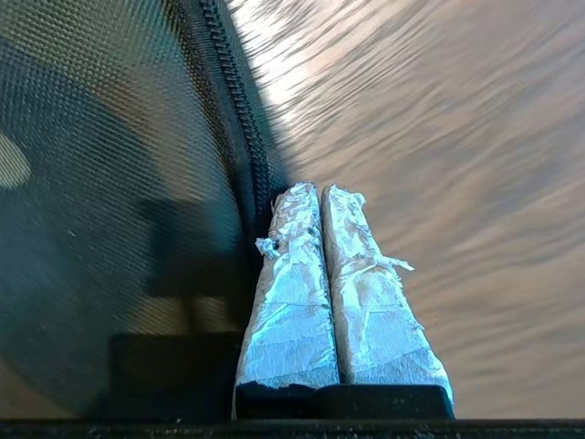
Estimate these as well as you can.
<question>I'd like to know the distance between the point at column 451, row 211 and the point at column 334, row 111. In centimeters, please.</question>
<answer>about 10.5 centimeters</answer>
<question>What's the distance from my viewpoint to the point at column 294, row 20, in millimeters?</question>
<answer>about 245 millimeters</answer>
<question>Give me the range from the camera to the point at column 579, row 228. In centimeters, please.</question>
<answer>about 28.0 centimeters</answer>
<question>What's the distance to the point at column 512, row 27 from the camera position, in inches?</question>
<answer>about 10.1 inches</answer>
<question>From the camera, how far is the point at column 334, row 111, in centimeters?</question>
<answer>about 25.6 centimeters</answer>
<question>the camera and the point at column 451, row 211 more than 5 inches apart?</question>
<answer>yes</answer>
